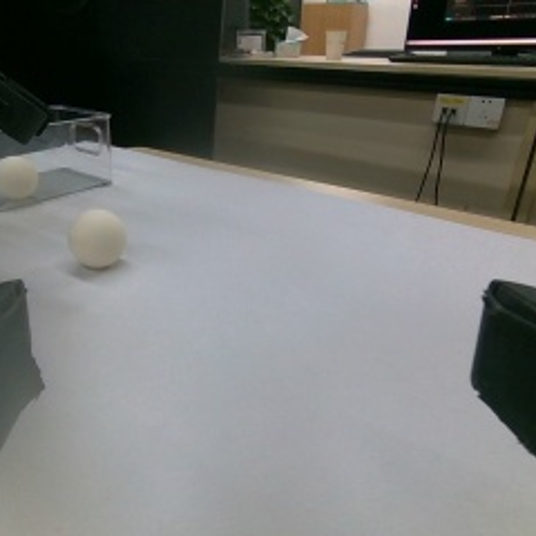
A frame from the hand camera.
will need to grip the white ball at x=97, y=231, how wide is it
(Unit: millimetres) Approx. 39 mm.
